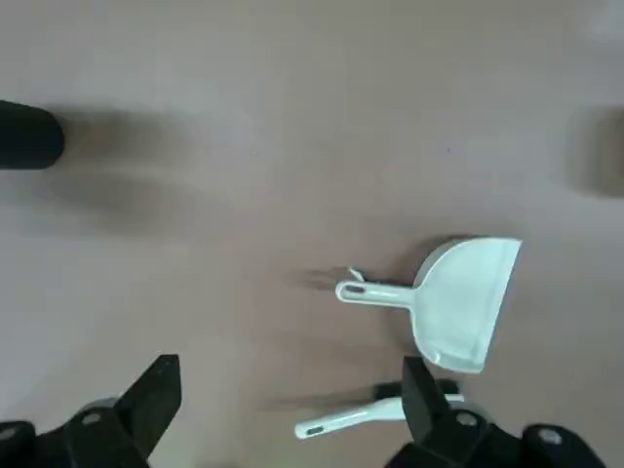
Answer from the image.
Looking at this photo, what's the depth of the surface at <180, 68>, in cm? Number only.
56.5

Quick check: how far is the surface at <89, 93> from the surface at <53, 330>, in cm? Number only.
40.0

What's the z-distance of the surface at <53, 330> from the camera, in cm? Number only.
64.4

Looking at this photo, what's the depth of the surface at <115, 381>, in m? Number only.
0.661

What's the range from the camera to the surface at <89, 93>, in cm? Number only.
57.2

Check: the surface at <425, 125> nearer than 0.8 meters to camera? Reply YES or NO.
YES

